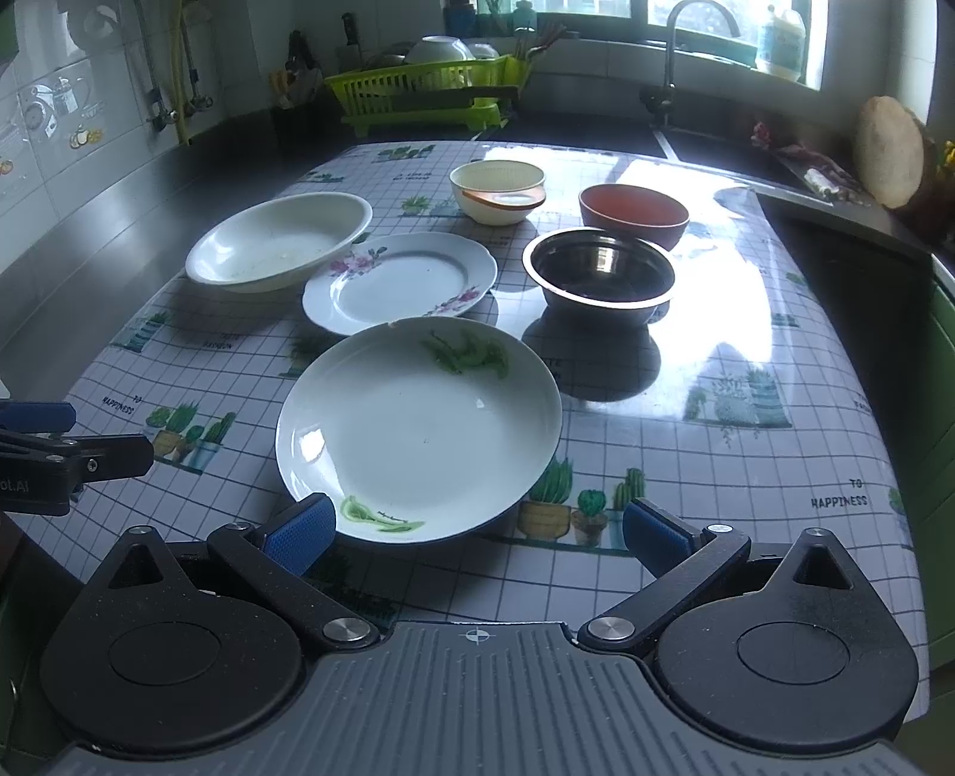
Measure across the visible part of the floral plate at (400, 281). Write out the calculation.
Actual size ~ 18.1 cm
Opposite edges: (302, 297), (496, 261)
Apparent size = sqrt((496 - 302)**2 + (297 - 261)**2) = 197 px
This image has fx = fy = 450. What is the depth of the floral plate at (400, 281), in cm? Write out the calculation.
Depth = focal length * actual size / apparent size = 450 * 18.1 / 197 = 41.3 cm
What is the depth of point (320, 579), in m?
0.22
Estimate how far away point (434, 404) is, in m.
0.30
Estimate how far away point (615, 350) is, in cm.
33.9
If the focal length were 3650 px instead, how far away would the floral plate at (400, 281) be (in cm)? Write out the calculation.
Depth = focal length * actual size / apparent size = 3650 * 18.1 / 197 = 335.4 cm
